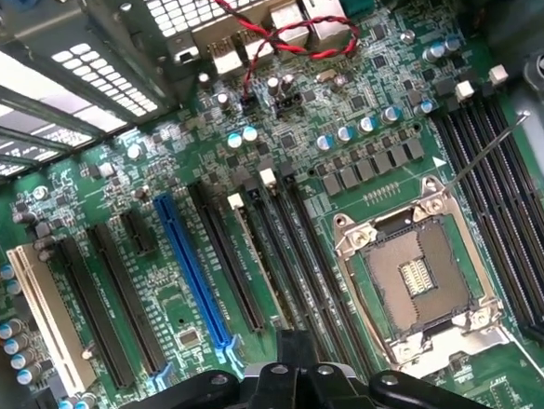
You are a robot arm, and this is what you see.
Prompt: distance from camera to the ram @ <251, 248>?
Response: Looks like 21.0 centimetres.

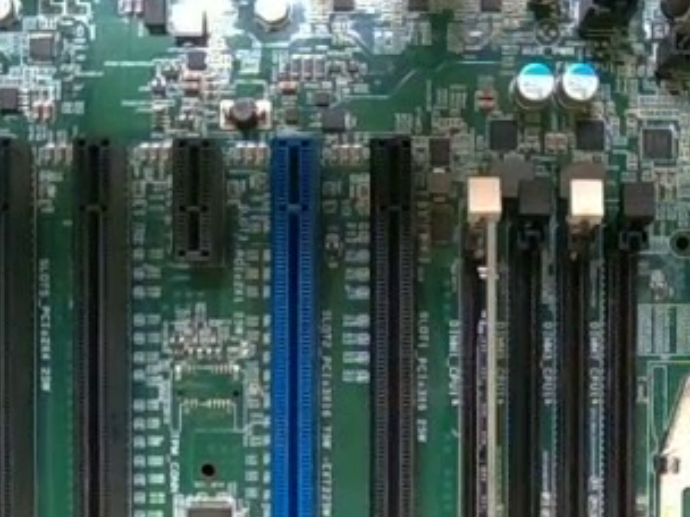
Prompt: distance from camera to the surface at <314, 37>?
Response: Looks like 20.0 centimetres.

